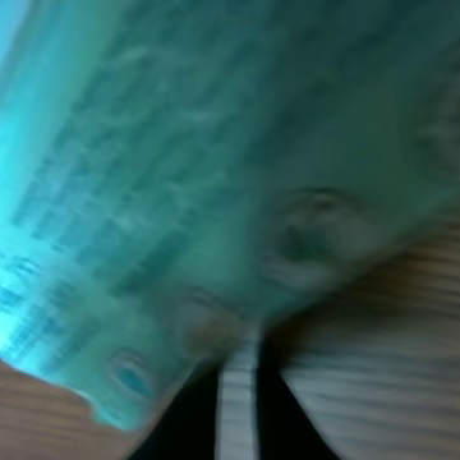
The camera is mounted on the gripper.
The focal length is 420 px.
Work out where to send the fingers, relative to themselves, to reach the packet. [inches] Format: JSON Use signs: + is right and up and forward.
Answer:
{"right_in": -0.6, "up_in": 2.0, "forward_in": -0.1}
